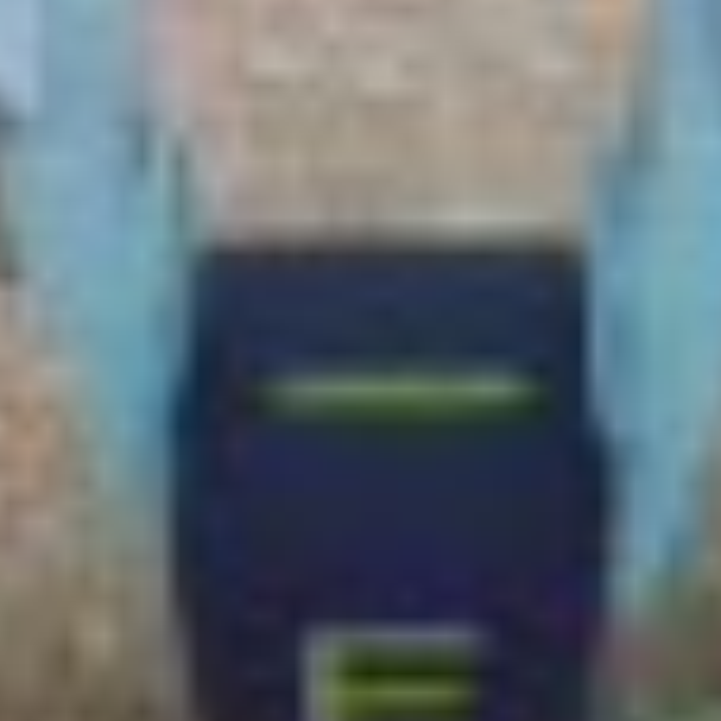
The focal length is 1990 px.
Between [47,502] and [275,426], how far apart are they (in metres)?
0.058

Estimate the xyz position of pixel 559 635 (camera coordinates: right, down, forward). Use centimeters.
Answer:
(1.8, 2.5, 17.9)

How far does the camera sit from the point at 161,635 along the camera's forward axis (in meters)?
0.217

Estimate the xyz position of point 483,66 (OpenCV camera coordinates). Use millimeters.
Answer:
(16, -39, 268)

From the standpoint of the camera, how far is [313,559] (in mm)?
174

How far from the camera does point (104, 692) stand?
8.39 inches

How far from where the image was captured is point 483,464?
17.4cm

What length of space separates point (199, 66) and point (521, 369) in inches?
3.98

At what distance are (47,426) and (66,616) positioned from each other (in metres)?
0.025

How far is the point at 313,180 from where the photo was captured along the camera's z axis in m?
0.255

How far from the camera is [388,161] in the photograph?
0.258m

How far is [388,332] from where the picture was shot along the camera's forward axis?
0.181 m

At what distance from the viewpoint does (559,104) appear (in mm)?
265

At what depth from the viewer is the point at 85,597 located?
0.720ft

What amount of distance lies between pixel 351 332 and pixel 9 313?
7.3 cm

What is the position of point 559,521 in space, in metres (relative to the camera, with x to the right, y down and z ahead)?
(0.017, 0.014, 0.173)
